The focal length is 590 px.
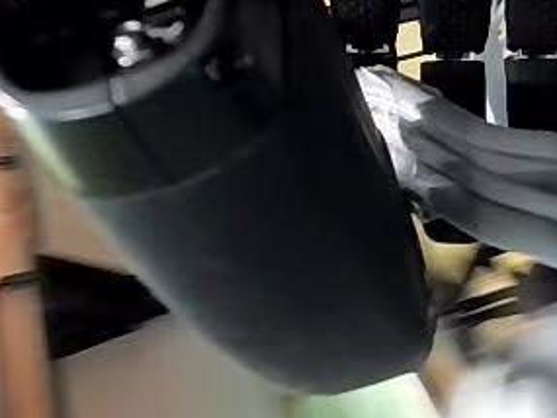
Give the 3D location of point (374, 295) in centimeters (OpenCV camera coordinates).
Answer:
(1.3, 1.2, 8.2)

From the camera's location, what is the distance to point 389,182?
79 mm

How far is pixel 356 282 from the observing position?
79mm

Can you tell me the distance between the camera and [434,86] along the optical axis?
0.406ft

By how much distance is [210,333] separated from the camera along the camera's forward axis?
8.3 cm

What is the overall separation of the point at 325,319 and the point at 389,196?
1.8 cm

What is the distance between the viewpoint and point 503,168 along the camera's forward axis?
108mm

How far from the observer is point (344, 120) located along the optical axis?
66 mm

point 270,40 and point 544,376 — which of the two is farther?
point 544,376

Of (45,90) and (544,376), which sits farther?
(544,376)

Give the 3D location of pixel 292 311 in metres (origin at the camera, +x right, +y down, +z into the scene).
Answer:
(0.002, 0.013, 0.078)

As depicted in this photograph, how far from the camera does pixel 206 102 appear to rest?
54 millimetres

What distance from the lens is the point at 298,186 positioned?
64 mm

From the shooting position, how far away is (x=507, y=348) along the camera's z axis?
0.610 ft

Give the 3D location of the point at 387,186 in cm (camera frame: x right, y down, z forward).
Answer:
(1.5, -0.3, 7.8)

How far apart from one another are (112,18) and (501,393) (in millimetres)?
172

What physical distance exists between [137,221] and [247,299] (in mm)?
18

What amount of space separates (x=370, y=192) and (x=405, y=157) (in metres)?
0.056
